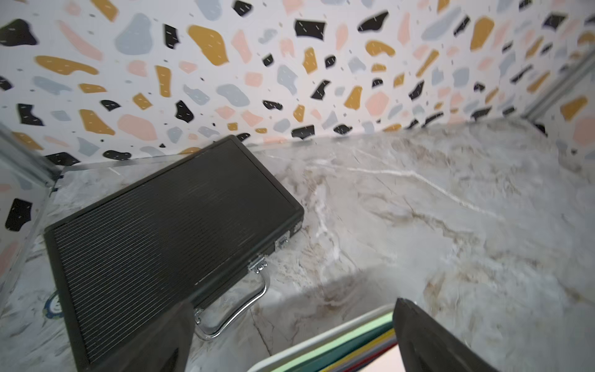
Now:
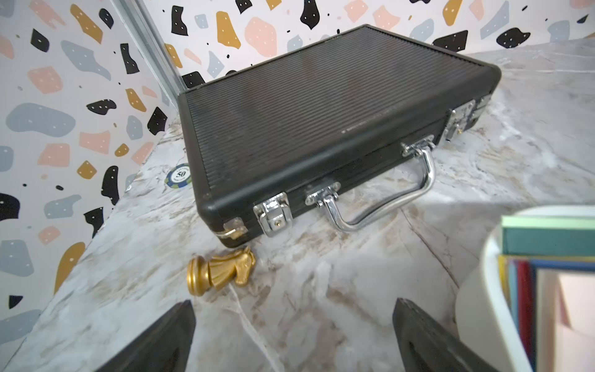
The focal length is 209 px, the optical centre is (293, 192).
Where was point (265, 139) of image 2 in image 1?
[136, 297]
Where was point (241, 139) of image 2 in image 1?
[114, 298]
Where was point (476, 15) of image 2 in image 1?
[316, 117]
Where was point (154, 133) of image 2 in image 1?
[17, 229]
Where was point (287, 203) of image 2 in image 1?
hidden
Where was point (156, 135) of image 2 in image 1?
[20, 232]
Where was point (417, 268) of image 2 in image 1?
[252, 356]
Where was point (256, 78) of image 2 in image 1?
[129, 209]
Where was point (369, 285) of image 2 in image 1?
out of view
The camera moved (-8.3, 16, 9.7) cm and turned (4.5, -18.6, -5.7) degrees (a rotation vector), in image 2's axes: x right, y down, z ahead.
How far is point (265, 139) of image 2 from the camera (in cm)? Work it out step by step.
Match in image 1: (136, 297)
Lens distortion: small, but non-square pixels can throw off triangulation
Depth by eye ≈ 18.0 cm
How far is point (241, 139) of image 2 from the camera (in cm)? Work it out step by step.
Match in image 1: (114, 298)
Lens distortion: small, but non-square pixels can throw off triangulation
Depth by eye ≈ 18.6 cm
